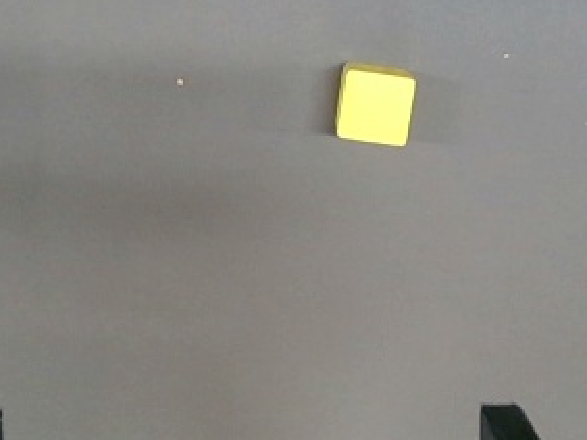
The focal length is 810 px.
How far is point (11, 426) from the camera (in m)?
0.691
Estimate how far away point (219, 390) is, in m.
0.677
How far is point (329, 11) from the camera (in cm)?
60.7
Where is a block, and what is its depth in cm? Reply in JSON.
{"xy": [375, 103], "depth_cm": 57.3}
